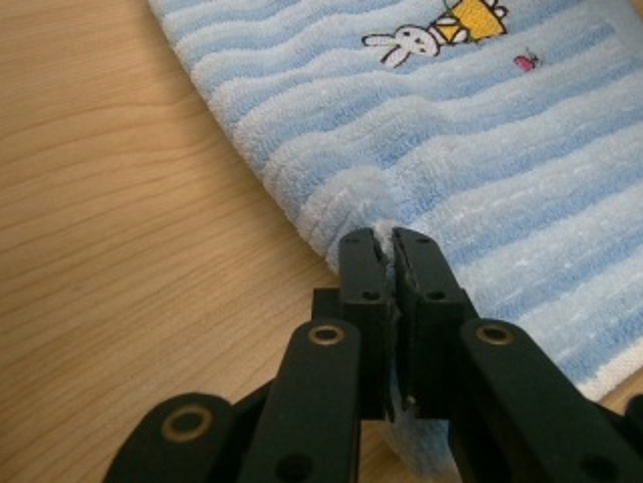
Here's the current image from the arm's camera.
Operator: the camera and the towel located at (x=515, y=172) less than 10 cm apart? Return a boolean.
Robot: false
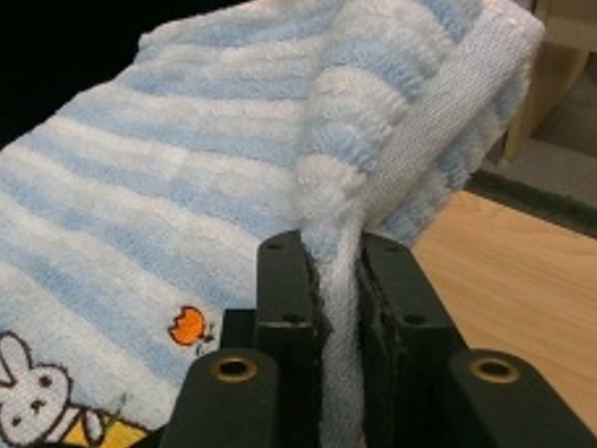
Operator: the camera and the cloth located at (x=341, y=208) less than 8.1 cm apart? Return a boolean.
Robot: false
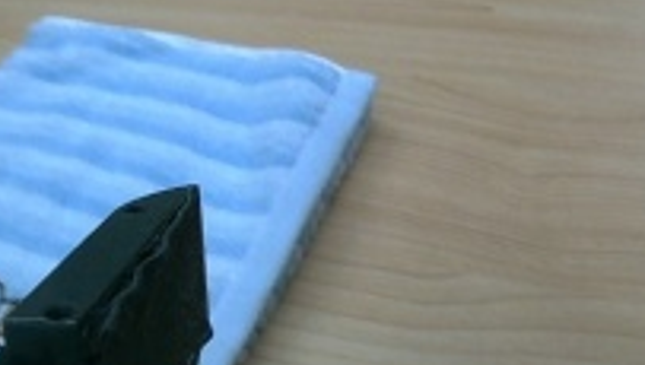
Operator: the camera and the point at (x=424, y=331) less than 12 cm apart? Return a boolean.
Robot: false
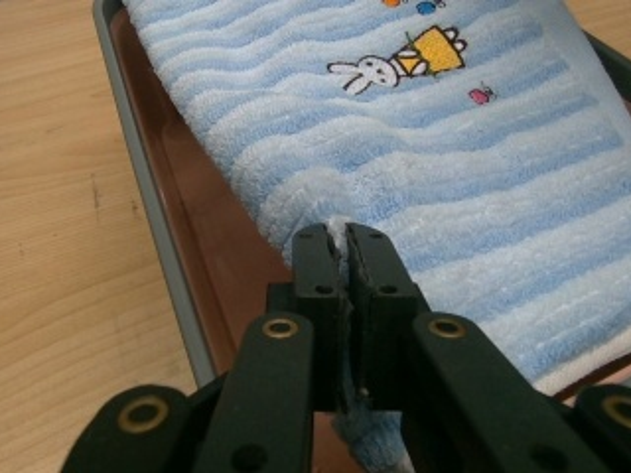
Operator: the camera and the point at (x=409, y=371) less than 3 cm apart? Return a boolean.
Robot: false
